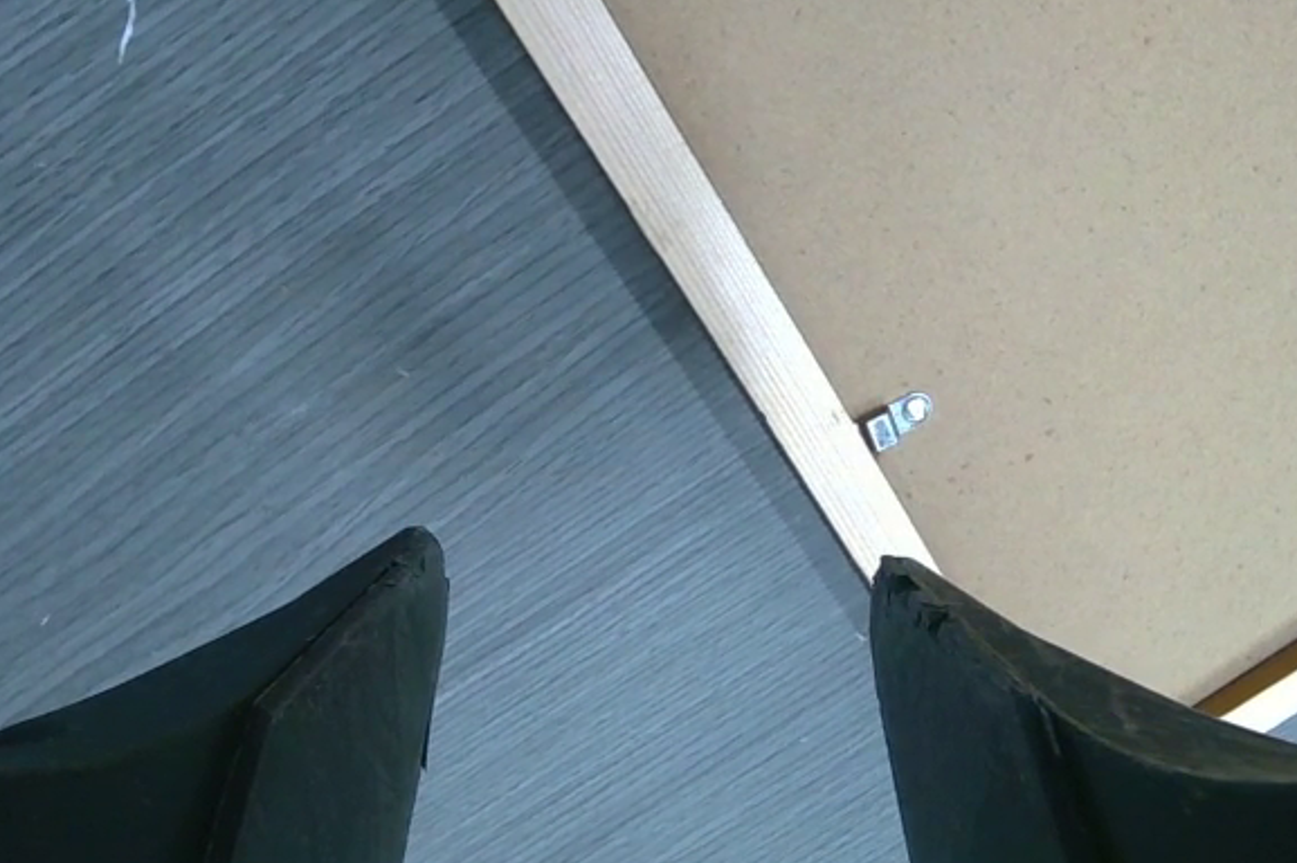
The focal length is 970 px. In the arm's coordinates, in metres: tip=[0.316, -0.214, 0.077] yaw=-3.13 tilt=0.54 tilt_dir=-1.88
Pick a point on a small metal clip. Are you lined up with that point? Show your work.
Small metal clip: at (893, 423)
Spot straight below the gripper: (606, 428)
Gap right in the picture: about 0.062 m
Gap up in the picture: about 0.000 m
Picture right, in the arm's axes = (cos(yaw), sin(yaw)) = (cos(-3.13), sin(-3.13)) = (-1.000, -0.012)
Picture up, in the arm's axes = (-sin(yaw), cos(yaw)) = (0.012, -1.000)
Move = gap right * picture right + gap up * picture up = 0.062 * (-1.000, -0.012) + 0.000 * (0.012, -1.000) = (-0.062, -0.001) m
Target = tip + move = (0.316, -0.214) + (-0.062, -0.001) = (0.254, -0.215) m
Distance to move = sqrt((-0.062)^2 + (-0.001)^2) = 0.062 m
Lined up (within 0.02 m)? 0.062 >= 0.02, so no
